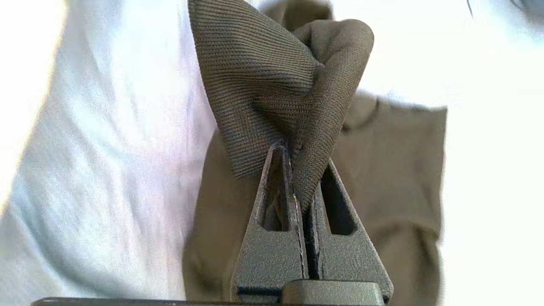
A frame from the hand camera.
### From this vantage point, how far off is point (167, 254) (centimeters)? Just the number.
31.7

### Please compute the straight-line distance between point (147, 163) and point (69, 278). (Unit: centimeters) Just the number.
14.3

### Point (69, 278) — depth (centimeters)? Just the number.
28.9

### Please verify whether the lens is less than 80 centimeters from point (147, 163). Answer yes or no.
yes

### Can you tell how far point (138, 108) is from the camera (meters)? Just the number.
0.324

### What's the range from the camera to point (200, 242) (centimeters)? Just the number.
32.7

